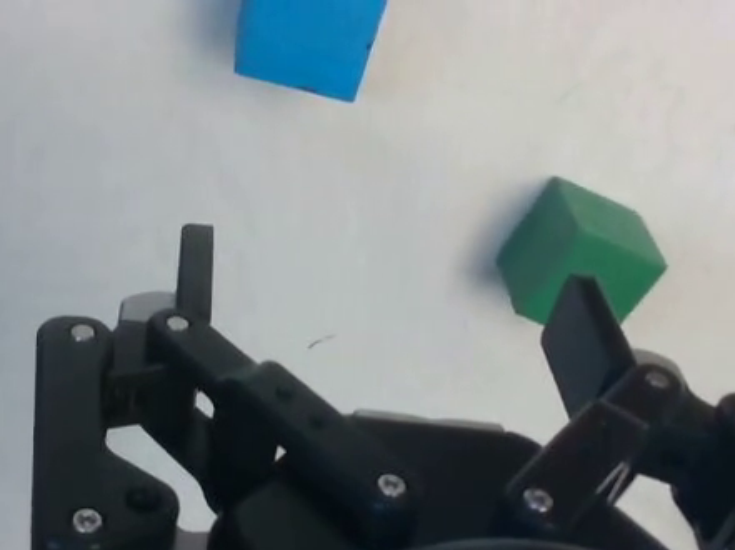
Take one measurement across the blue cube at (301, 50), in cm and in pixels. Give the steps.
True size ~ 5.3 cm
Edge pixels: (234, 50), (370, 50)
Apparent size = 370 - 234 = 136 px
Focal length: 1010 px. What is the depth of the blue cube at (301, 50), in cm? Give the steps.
Depth = focal length * true size / apparent size = 1010 * 5.3 / 136 = 39.4 cm
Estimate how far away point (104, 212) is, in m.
0.494
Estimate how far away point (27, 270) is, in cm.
51.6
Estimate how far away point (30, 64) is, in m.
0.447
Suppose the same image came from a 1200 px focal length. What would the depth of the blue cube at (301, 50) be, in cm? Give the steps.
Depth = focal length * true size / apparent size = 1200 * 5.3 / 136 = 46.8 cm
